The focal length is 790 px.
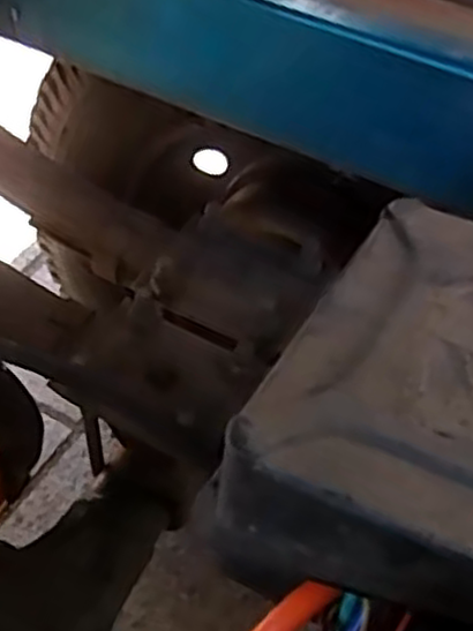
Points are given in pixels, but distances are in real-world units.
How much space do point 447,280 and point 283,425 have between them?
0.093 metres

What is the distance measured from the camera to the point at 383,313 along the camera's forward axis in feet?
0.958

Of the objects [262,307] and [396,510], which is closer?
[396,510]

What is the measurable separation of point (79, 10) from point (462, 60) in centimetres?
20.5

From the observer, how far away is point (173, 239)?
0.586 m

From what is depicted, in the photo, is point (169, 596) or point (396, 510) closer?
point (396, 510)

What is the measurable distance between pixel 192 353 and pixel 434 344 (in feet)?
0.803

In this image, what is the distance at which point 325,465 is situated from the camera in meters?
0.242

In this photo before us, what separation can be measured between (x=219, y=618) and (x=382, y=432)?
54.5 centimetres

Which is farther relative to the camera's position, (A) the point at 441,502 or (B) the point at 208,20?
(B) the point at 208,20

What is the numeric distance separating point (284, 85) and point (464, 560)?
0.276 metres

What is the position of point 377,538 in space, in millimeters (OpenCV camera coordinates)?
(41, 66, 234)

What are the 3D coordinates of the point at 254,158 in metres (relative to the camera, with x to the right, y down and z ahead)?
(0.011, -0.125, 0.695)

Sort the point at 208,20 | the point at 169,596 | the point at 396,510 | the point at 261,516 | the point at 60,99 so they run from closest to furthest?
the point at 396,510
the point at 261,516
the point at 208,20
the point at 60,99
the point at 169,596

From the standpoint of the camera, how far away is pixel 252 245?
1.890ft

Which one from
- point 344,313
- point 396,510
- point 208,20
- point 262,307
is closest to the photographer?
point 396,510

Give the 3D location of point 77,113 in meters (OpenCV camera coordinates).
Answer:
(-0.126, -0.154, 0.640)

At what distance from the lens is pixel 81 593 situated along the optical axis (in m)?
0.434

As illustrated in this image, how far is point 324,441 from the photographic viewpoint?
24.7 centimetres

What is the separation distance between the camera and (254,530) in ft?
0.864

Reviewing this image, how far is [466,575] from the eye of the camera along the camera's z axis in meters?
0.225

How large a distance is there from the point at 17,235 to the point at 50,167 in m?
0.483

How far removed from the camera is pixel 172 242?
0.584 metres
